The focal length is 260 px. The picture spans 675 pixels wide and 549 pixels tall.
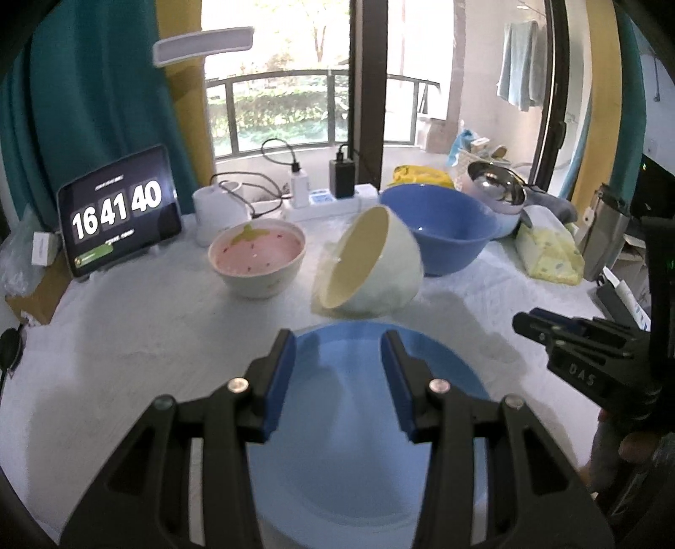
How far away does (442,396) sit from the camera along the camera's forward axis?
0.070 m

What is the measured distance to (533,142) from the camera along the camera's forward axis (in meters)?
1.579

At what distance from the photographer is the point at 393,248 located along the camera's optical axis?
211 mm

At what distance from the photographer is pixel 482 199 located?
0.347 metres

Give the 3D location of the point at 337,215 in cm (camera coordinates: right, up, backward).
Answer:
(0.3, 10.4, -46.1)

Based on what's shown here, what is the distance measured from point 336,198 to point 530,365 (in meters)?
0.407

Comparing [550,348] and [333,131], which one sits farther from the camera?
[333,131]

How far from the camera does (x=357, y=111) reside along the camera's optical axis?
0.521 meters

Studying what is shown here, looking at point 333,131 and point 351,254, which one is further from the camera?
point 333,131

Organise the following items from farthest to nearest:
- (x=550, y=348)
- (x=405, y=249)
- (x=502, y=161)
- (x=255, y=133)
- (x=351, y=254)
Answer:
(x=255, y=133)
(x=502, y=161)
(x=351, y=254)
(x=405, y=249)
(x=550, y=348)

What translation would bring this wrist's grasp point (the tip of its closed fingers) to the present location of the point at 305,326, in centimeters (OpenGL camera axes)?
(-3.2, -2.3, -14.2)

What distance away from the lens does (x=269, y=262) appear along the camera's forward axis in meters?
0.344

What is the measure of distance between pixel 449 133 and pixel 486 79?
719 millimetres

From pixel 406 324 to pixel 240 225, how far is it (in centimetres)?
24.4

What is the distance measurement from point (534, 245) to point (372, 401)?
33.4 centimetres

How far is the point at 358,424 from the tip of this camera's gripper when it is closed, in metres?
0.108

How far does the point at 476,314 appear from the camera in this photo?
10.89 inches

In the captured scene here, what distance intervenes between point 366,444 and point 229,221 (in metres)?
0.391

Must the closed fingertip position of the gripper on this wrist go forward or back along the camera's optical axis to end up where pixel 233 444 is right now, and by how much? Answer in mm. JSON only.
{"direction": "back", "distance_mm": 78}

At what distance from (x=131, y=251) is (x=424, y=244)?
45.3 cm

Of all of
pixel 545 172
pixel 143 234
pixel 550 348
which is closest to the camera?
pixel 550 348

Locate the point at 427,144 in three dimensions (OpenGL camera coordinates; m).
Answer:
(0.811, 1.125, -1.965)

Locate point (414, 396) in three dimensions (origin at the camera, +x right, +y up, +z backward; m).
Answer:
(0.025, -0.040, -0.074)

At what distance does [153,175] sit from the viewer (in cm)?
34.8

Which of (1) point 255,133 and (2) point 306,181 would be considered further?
(1) point 255,133

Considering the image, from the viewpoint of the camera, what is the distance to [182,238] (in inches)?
15.83

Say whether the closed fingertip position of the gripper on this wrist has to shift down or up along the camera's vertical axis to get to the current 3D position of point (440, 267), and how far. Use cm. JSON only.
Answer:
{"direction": "up", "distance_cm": 4.2}
